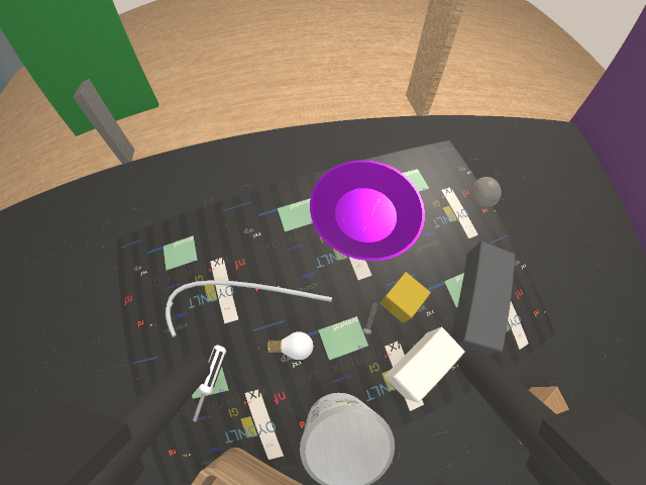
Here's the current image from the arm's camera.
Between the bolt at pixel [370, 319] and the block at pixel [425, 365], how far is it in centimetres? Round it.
8cm
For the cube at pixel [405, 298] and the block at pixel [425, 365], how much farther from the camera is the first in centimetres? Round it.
4cm
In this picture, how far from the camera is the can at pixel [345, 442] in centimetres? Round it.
17cm
